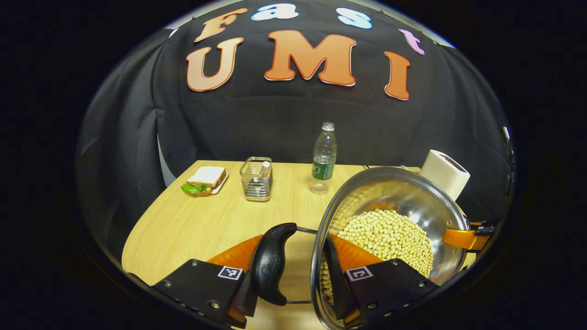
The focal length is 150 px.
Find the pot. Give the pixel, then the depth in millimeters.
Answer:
[394,215], 182 millimeters

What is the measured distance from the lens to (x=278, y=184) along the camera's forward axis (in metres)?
0.30

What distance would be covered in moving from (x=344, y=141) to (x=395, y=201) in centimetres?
40.9

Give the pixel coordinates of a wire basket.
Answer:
(257,178)

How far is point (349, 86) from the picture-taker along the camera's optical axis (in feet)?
1.41

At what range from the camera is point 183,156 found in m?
0.48

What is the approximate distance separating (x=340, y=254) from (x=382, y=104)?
0.61m

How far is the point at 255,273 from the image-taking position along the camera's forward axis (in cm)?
6.7

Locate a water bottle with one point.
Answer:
[324, 158]

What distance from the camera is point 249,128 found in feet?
1.76

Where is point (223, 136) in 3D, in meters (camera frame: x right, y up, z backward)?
(-0.289, 0.141, -0.541)

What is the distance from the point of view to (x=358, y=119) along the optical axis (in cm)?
50.5

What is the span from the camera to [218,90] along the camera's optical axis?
1.433 ft

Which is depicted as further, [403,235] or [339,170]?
[339,170]

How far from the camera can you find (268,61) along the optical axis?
378 millimetres

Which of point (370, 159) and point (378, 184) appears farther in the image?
point (370, 159)

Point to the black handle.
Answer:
(270, 263)

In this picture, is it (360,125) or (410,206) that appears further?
(360,125)

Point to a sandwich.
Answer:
(204, 179)

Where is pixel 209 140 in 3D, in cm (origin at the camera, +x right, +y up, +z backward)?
(-35.8, 12.6, -54.1)

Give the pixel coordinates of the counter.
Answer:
(202, 224)

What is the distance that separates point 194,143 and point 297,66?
545 millimetres

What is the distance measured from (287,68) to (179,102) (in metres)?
0.47
